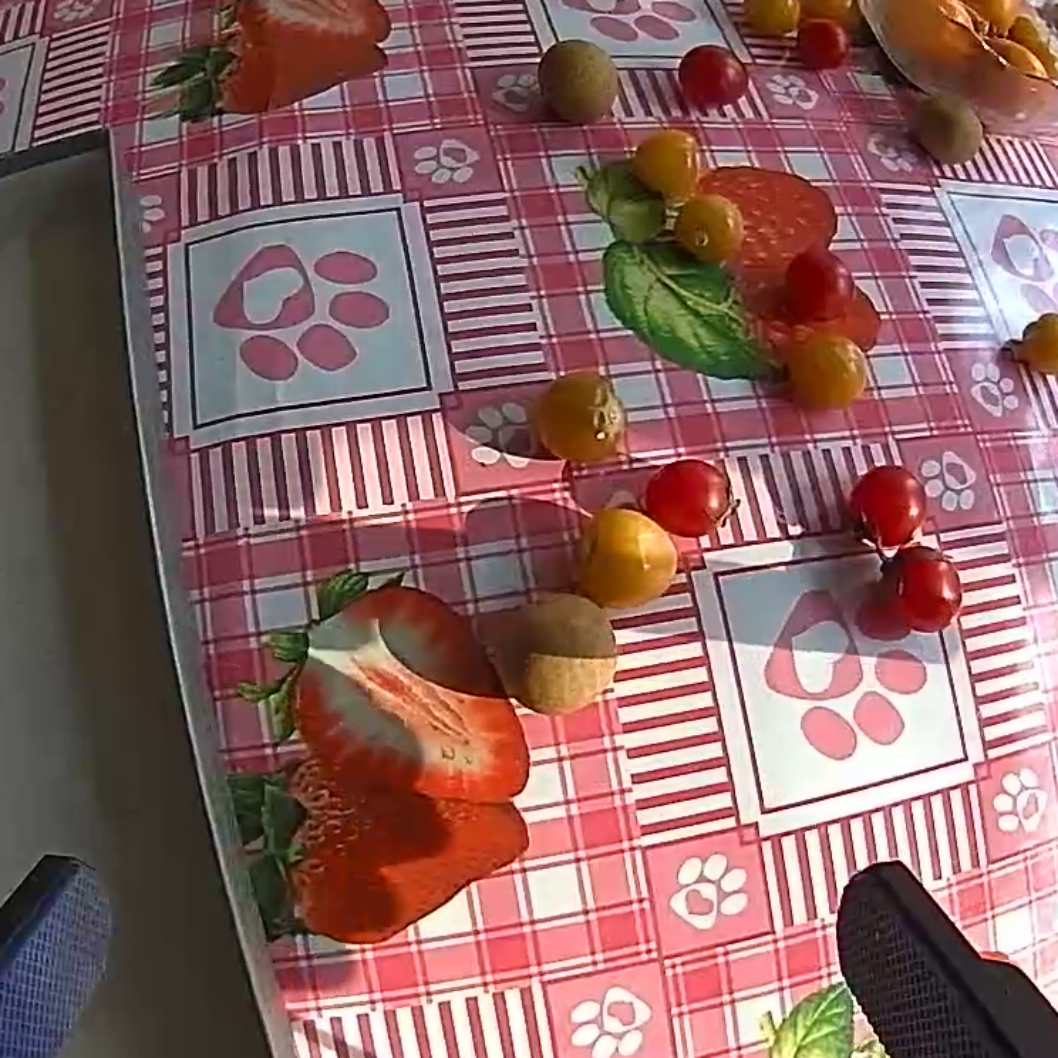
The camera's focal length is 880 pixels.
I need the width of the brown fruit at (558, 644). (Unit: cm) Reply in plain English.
2.9 centimeters wide.
